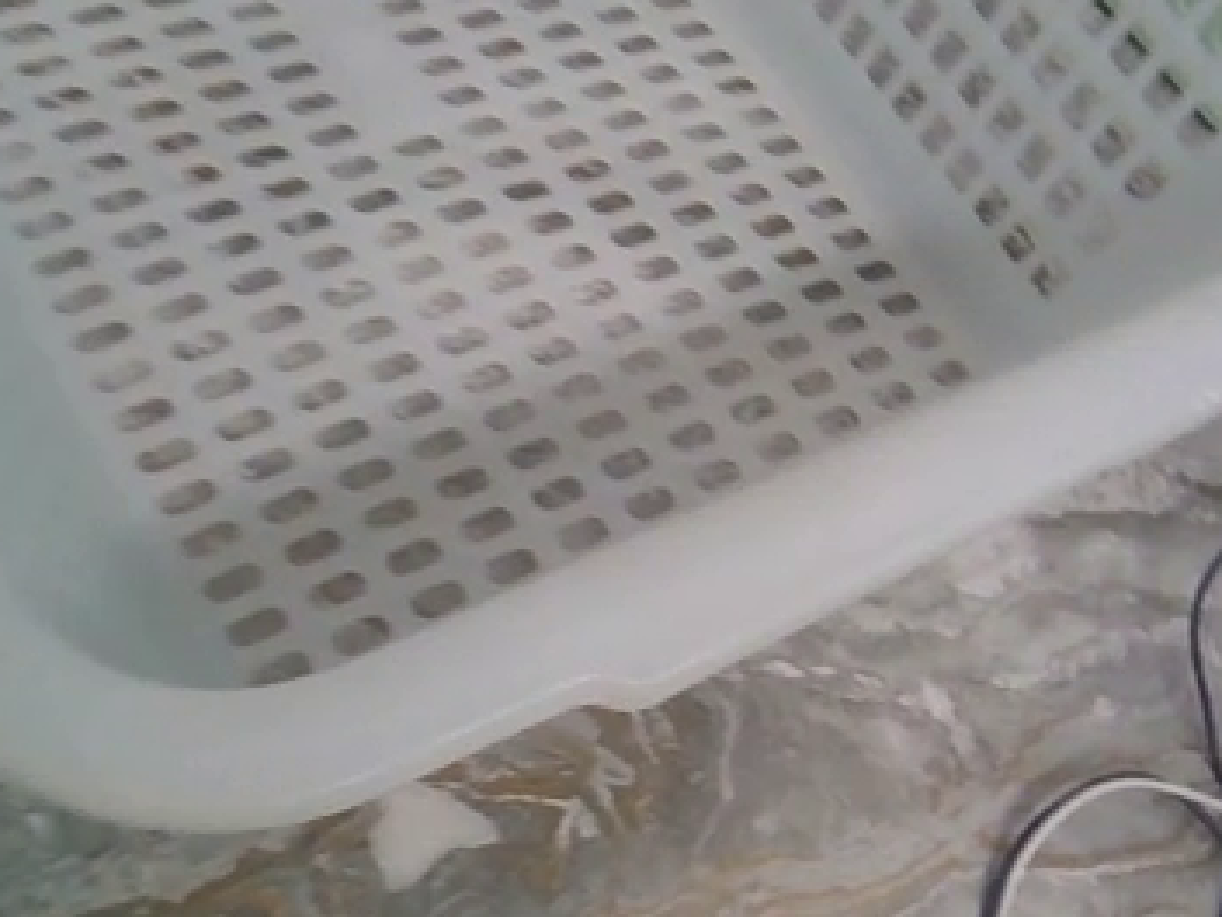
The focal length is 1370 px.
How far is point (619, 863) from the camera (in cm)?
24.2
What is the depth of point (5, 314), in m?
0.254
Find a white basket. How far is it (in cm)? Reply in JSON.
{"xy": [352, 283], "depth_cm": 27.4}
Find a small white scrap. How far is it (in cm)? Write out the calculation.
Location: (421, 824)
Opposite edges: (373, 855), (465, 805)
Apparent span = sqrt((465 - 373)^2 + (855 - 805)^2) = 105 px
True span ≈ 1.8 cm
Distance = focal length * true span / apparent span = 1370 * 1.8 / 105 = 23.5 cm
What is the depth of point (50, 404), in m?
0.248
